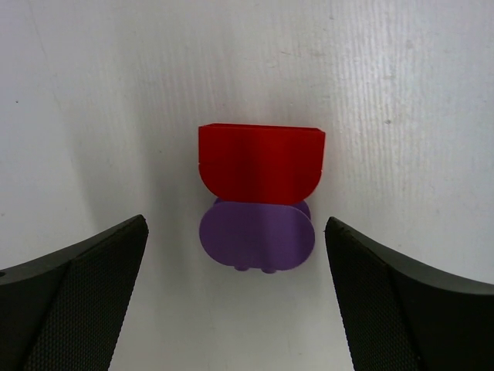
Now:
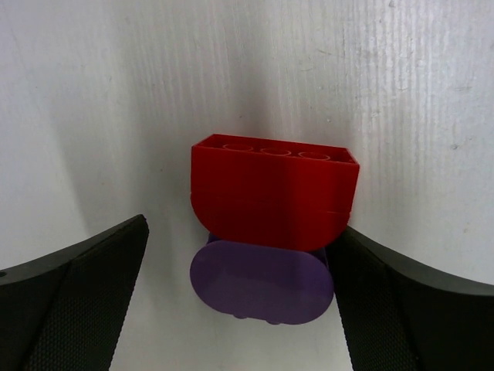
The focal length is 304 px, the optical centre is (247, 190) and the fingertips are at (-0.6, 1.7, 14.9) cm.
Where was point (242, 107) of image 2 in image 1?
[225, 98]
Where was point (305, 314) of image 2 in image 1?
[295, 258]
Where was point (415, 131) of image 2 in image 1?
[358, 110]
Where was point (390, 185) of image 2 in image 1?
[343, 154]
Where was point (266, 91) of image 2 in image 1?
[242, 84]
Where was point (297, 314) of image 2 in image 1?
[288, 259]
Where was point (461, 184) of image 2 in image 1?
[396, 151]
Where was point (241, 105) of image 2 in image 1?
[224, 96]
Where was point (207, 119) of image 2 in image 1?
[197, 109]
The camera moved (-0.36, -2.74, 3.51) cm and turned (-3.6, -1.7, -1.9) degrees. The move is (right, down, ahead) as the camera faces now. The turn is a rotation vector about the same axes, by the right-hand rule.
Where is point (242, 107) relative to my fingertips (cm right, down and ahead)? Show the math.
Match in image 1: (225, 98)
Lens distortion: small
Corrected for the turn = (225, 98) rotated by (3.6, 1.7, 1.9) degrees = (237, 76)
Disparity in y = 76 - 107 = -31 px
Pixels from centre = 76 - 190 = -114 px
Depth = (focal length · move down - pixels from centre · move ahead) / disparity = (304 · (-2.74) - (-114) · 3.51) / (-31) = (-832.96 - (-400.14)) / (-31) = -432.82 / (-31) = 14.0 cm
Right of the camera = (x - centre x) · depth / focal length = (242 - 247) · 14.0 / 304 = -0.2 cm
Down from the camera = (y - centre y) · depth / focal length = (107 - 190) · 14.0 / 304 = -3.8 cm
From the fingertips = (right, down, depth) - fingertips = (-0.2, -3.8, 14.0) - (-0.6, 1.7, 14.9) = (0.4, -5.5, -0.9) cm
Would closing now pinch that exact spot? no
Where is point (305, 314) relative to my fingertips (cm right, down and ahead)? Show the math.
Match in image 1: (295, 258)
Lens distortion: small
Corrected for the turn = (295, 258) rotated by (3.6, 1.7, 1.9) degrees = (302, 240)
Disparity in y = 240 - 314 = -74 px
Pixels from centre = 240 - 190 = 50 px
Depth = (focal length · move down - pixels from centre · move ahead) / disparity = (304 · (-2.74) - 50 · 3.51) / (-74) = (-832.96 - 175.5) / (-74) = -1008.46 / (-74) = 13.6 cm
Right of the camera = (x - centre x) · depth / focal length = (305 - 247) · 13.6 / 304 = 2.6 cm
Down from the camera = (y - centre y) · depth / focal length = (314 - 190) · 13.6 / 304 = 5.5 cm
From the fingertips = (right, down, depth) - fingertips = (2.6, 5.5, 13.6) - (-0.6, 1.7, 14.9) = (3.2, 3.8, -1.3) cm
Would closing now pinch that exact spot? maybe
